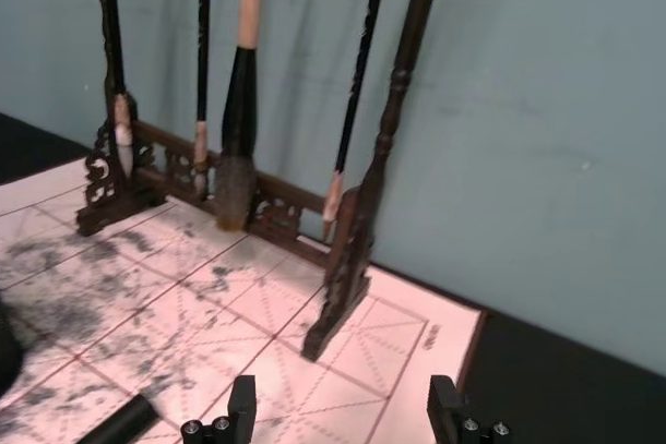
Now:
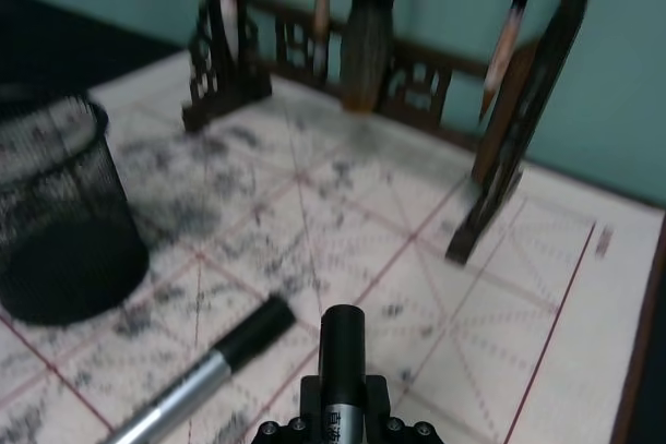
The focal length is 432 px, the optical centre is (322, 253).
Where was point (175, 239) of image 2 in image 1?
[54, 341]
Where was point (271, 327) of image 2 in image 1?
[134, 425]
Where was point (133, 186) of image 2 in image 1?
[18, 287]
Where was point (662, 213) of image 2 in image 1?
[478, 312]
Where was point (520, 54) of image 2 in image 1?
[347, 199]
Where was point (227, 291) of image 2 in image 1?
[99, 391]
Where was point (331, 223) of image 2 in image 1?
[204, 324]
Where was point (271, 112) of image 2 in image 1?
[163, 219]
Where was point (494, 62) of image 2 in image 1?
[326, 205]
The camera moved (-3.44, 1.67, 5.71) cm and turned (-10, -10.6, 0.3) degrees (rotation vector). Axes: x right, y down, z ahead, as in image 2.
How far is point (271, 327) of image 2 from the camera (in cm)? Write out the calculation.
Match in image 1: (134, 425)
Lens distortion: small
With the camera's turn undone = (134, 425) rotated by (10, 10.6, -0.3) degrees = (230, 336)
Shift in x = 230 - 271 = -41 px
Pixels from centre = 230 - 322 = -92 px
Depth = (focal length * move right - pixels from centre * move ahead) / shift = (432 * (-3.44) - (-92) * 5.71) / (-41) = (-1486.08 - (-525.32)) / (-41) = -960.76 / (-41) = 23.4 cm
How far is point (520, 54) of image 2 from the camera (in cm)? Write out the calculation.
Match in image 1: (347, 199)
Lens distortion: small
With the camera's turn undone = (347, 199) rotated by (10, 10.6, -0.3) degrees = (431, 117)
Shift in x = 431 - 520 = -89 px
Pixels from centre = 431 - 322 = 109 px
Depth = (focal length * move right - pixels from centre * move ahead) / shift = (432 * (-3.44) - 109 * 5.71) / (-89) = (-1486.08 - 622.39) / (-89) = -2108.47 / (-89) = 23.7 cm
